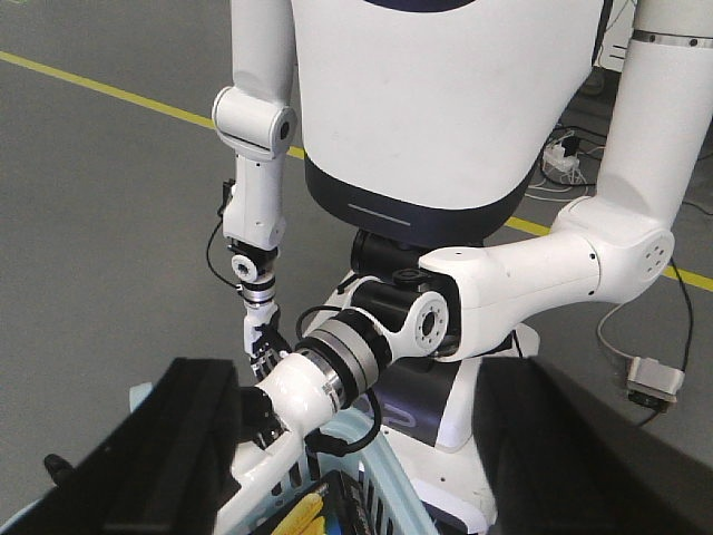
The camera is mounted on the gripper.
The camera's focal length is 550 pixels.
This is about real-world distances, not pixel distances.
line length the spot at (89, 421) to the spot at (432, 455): 0.83 m
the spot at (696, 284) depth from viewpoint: 1.67 m
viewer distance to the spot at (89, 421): 1.29 m
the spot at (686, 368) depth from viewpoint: 1.44 m
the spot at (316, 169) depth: 0.61 m
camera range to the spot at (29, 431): 1.27 m
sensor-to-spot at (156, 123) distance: 2.29 m
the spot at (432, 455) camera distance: 0.93 m
